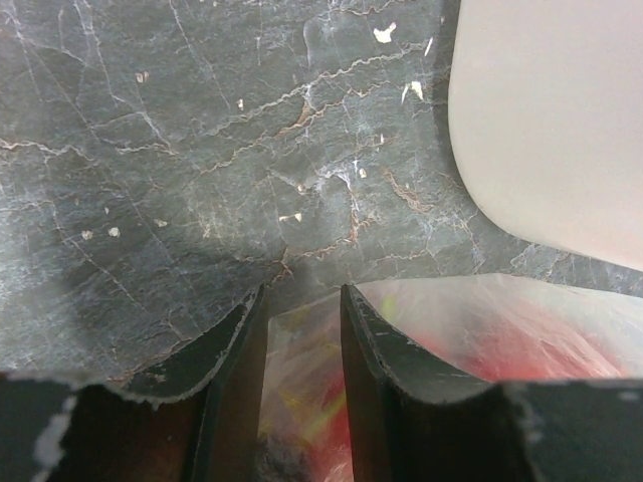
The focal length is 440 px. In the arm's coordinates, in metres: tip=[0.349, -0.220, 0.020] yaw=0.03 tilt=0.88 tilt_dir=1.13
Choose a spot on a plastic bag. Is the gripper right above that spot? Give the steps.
Plastic bag: at (510, 326)
Where the gripper would land: (290, 290)
Offset right in the picture: about 0.110 m
Offset up in the picture: about -0.028 m
Picture right, in the arm's axes = (cos(yaw), sin(yaw)) = (cos(0.03), sin(0.03)) = (1.000, 0.030)
Picture up, in the arm's axes = (-sin(yaw), cos(yaw)) = (-0.030, 1.000)
Move = offset right * picture right + offset up * picture up = 0.110 * (1.000, 0.030) + (-0.028) * (-0.030, 1.000) = (0.111, -0.025) m
New position = tip + move = (0.349, -0.220) + (0.111, -0.025) = (0.460, -0.245) m
Length of the move = sqrt(0.111^2 + (-0.025)^2) = 0.114 m
Lined up (within 0.02 m)? 0.114 >= 0.02, so no
